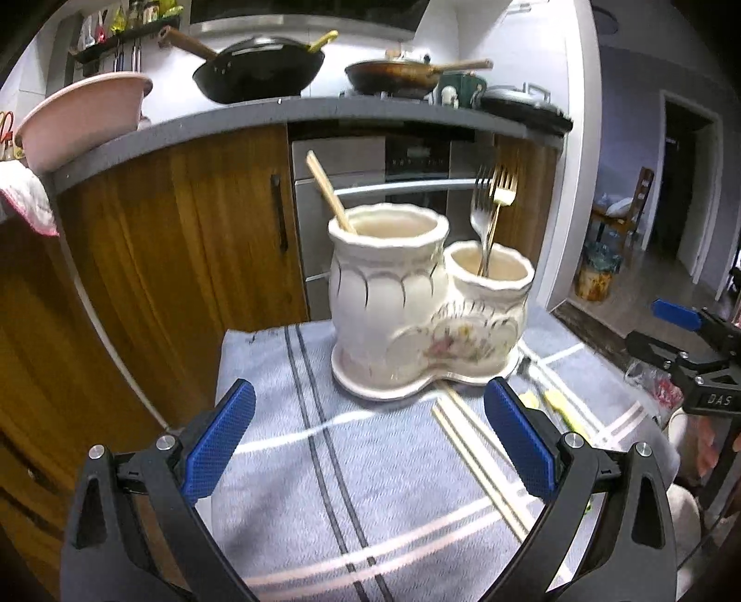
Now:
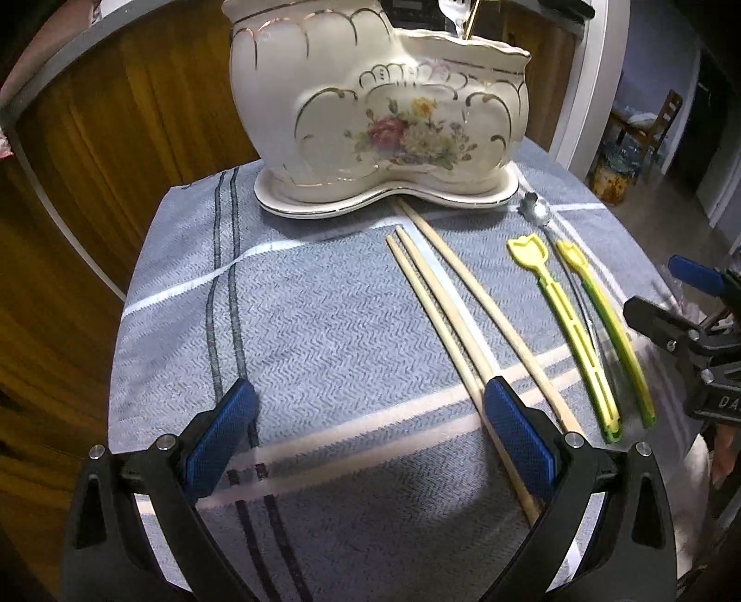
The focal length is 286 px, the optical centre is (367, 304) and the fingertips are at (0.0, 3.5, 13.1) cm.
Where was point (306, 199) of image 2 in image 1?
[378, 385]
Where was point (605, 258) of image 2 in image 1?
[581, 393]
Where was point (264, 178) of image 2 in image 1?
[338, 357]
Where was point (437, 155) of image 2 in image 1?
[469, 356]
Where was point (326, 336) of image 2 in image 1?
[403, 478]
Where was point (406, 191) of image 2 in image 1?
[446, 378]
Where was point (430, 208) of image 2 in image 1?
[458, 381]
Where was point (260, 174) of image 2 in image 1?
[333, 352]
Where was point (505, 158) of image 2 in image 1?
[511, 347]
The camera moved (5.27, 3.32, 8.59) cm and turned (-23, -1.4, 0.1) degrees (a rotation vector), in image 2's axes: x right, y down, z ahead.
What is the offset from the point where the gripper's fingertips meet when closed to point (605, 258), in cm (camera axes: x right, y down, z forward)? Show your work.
In image 1: (581, 393)
Lens distortion: too large to triangulate
Depth by eye ~ 16.1 cm
Right of the camera ~ 18.4 cm
Down from the camera ~ -3.5 cm
Offset = (right, down, depth) - fingertips = (18.4, -3.5, 16.1) - (0.0, 3.5, 13.1) = (18.4, -7.0, 3.0) cm
Is that point where the fingertips would close? no
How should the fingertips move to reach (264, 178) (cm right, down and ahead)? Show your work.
In image 1: (338, 357)
Lens distortion: too large to triangulate
Depth by eye ~ 17.9 cm
Right of the camera ~ -7.3 cm
Down from the camera ~ -8.9 cm
Offset = (right, down, depth) - fingertips = (-7.3, -8.9, 17.9) - (0.0, 3.5, 13.1) = (-7.3, -12.4, 4.8) cm
Is that point where the fingertips would close? no
